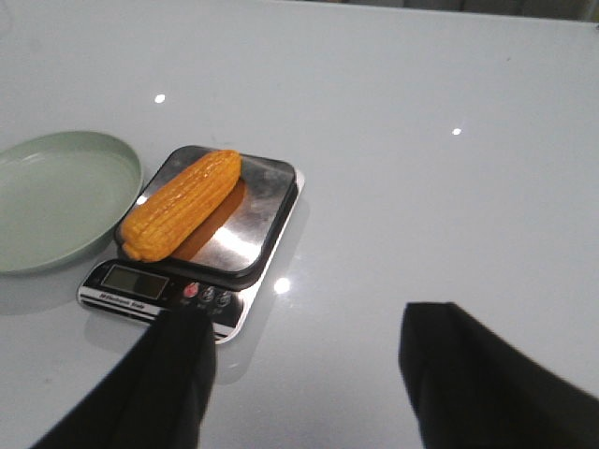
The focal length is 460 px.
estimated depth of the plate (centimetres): 49.9
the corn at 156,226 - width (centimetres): 4.3
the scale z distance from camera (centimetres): 38.2
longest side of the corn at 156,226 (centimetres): 13.0
